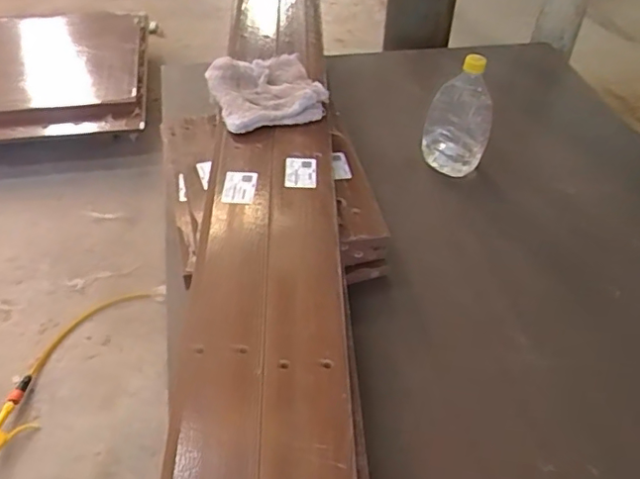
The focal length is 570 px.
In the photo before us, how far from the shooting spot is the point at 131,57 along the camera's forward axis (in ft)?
6.51

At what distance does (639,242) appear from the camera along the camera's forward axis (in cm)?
84.4

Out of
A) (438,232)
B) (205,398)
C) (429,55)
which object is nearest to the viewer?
(205,398)

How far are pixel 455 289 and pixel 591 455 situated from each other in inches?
9.44

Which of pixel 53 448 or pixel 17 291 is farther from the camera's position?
pixel 17 291

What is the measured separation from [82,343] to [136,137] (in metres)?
0.74

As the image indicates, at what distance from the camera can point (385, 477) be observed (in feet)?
1.97

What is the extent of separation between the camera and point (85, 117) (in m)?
1.81

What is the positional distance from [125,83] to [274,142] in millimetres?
1301

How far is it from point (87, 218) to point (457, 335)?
4.275ft

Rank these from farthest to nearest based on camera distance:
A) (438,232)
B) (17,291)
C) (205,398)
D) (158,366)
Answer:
(17,291) → (158,366) → (438,232) → (205,398)

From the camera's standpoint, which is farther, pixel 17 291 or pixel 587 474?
pixel 17 291

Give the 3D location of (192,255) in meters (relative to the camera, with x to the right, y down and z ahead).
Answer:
(-0.157, 0.020, 0.705)

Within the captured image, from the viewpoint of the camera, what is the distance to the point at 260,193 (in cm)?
73.3

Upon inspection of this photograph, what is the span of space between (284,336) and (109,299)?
1.06m

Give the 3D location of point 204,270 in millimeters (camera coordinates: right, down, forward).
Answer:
(-141, 38, 698)

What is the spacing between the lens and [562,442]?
24.09 inches

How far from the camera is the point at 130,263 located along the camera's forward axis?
1.57m

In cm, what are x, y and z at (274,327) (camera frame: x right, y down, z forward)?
(-4.6, 8.9, 57.9)

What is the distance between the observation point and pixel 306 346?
0.56m

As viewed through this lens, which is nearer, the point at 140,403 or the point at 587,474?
the point at 587,474

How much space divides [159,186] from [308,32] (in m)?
0.93

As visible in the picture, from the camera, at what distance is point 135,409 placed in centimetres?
129.1
